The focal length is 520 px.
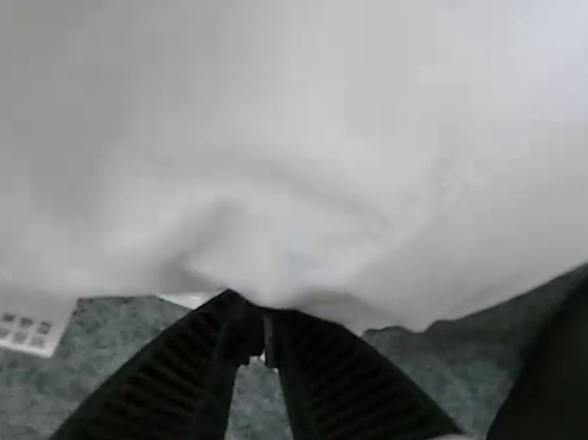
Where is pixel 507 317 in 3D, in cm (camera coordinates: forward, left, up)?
(11.5, -4.7, -2.1)

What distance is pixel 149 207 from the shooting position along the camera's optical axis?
122 millimetres

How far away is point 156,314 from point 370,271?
52 millimetres

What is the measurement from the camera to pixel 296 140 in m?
0.11

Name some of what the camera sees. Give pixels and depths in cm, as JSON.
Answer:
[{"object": "small sewn label", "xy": [24, 325], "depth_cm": 13.6}, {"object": "white shirt", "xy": [319, 128], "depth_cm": 11.3}]

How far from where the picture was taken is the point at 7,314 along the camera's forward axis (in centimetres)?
13.4

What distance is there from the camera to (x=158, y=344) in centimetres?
10.6

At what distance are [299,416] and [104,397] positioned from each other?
0.114 feet

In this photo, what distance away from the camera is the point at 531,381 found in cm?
12.1

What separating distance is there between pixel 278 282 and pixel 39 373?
0.247 feet

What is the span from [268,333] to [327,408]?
3.3 centimetres

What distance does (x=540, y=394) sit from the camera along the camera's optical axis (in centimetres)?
12.0

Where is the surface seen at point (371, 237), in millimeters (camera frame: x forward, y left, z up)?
(122, -18, -4)

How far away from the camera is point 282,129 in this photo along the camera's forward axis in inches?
4.47

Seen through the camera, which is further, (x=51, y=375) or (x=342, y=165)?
(x=51, y=375)

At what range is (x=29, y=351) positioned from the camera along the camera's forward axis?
0.14 metres
